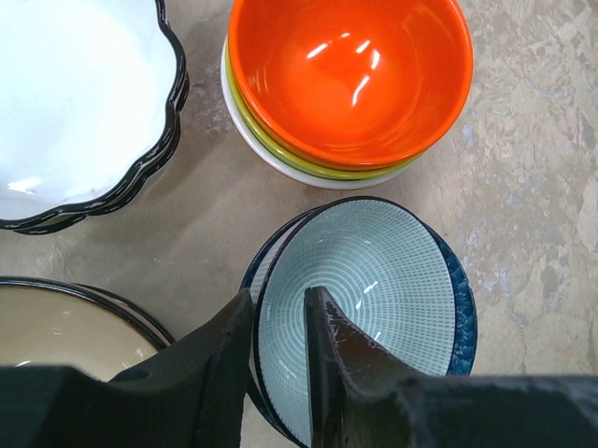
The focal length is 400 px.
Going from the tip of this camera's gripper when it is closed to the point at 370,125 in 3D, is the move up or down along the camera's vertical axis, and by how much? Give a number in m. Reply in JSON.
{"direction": "up", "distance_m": 0.077}

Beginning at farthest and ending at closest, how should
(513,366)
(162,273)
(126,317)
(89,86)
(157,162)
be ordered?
(513,366) > (162,273) > (89,86) > (157,162) > (126,317)

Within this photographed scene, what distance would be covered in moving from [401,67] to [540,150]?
0.478 ft

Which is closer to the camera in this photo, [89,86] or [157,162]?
[157,162]

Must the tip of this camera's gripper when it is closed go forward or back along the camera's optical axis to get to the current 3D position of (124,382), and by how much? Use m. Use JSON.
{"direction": "back", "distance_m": 0.080}

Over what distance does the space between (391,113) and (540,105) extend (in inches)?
6.12

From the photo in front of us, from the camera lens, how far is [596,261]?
277 millimetres

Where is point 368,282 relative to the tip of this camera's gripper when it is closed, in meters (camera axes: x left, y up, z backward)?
(-0.038, -0.001, -0.041)

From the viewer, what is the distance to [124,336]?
0.148m

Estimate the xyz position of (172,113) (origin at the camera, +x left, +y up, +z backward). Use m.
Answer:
(0.056, 0.049, -0.180)

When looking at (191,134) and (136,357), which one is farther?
(191,134)

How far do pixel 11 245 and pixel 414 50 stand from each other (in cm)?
23.7

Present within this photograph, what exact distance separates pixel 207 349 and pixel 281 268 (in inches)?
3.20

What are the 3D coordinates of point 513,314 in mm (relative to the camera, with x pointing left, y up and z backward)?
(-142, -60, -262)

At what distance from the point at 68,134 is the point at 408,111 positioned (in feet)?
0.562

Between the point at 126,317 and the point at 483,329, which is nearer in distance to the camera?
the point at 126,317

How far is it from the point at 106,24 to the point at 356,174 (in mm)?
150

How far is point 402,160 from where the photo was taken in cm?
17.1

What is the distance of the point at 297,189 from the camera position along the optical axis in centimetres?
24.9

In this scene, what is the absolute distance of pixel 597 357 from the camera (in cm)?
26.7

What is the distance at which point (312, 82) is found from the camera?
0.203 metres

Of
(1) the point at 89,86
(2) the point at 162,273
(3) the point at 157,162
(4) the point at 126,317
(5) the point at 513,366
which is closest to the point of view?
(4) the point at 126,317

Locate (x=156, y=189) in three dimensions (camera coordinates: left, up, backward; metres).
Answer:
(0.083, 0.020, -0.236)

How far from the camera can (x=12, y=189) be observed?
196mm

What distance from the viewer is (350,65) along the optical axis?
0.207 meters

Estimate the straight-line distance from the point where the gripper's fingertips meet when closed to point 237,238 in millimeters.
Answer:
98

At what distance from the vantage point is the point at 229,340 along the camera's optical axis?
3.74 inches
